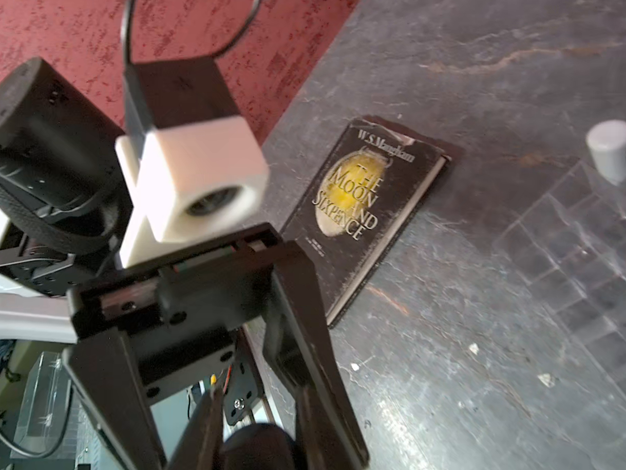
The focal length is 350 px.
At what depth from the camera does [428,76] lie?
0.44m

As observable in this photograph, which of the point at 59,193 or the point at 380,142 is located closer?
the point at 59,193

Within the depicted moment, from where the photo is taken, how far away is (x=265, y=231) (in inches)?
7.04

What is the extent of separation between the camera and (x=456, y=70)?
414 millimetres

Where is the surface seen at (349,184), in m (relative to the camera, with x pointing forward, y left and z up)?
(0.440, -0.042, 0.060)

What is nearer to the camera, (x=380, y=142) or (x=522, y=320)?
(x=522, y=320)

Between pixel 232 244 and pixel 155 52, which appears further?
pixel 155 52

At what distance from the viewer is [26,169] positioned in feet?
0.48

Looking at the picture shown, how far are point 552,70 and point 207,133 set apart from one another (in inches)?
14.53

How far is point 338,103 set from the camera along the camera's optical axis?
53.1 centimetres

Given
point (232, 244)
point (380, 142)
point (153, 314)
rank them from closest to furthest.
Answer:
point (153, 314)
point (232, 244)
point (380, 142)

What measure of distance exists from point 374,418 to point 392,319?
88 millimetres

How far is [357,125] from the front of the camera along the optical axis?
46.0cm

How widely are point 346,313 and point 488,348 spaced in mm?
139

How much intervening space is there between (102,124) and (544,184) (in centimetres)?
33.9

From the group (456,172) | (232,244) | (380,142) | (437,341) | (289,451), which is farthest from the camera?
(380,142)

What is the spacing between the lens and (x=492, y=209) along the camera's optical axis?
1.130 feet

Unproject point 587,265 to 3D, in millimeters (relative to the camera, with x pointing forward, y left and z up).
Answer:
(289, -194, -19)

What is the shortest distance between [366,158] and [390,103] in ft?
0.28

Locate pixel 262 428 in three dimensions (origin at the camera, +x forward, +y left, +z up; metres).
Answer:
(0.075, 0.011, -0.038)

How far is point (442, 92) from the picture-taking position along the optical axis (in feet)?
1.37

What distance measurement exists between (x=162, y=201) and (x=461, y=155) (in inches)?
13.69

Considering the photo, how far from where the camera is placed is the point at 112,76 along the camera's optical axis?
504mm
